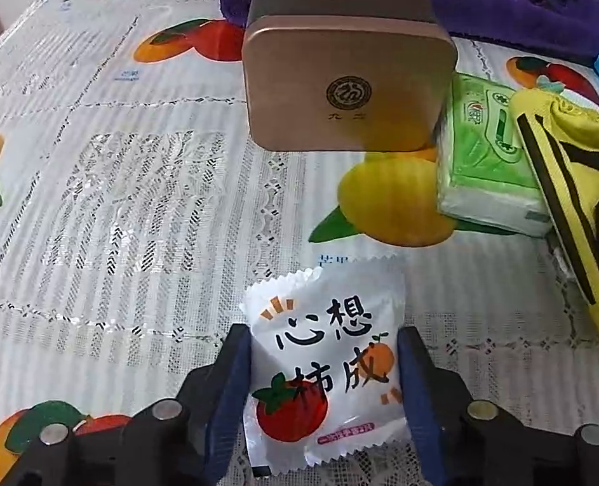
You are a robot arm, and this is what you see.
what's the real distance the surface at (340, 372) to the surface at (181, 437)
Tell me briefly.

Roughly 5.0 cm.

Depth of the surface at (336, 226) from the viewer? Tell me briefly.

Estimated at 15.0 cm.

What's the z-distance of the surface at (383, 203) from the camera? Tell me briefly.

Looks like 15.6 cm.

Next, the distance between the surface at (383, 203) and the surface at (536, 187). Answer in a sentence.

They're about 6.3 cm apart.

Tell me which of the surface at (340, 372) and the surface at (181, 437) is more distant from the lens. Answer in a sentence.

The surface at (340, 372) is farther.

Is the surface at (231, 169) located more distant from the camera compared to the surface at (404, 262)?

yes

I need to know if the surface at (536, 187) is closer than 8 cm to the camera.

no

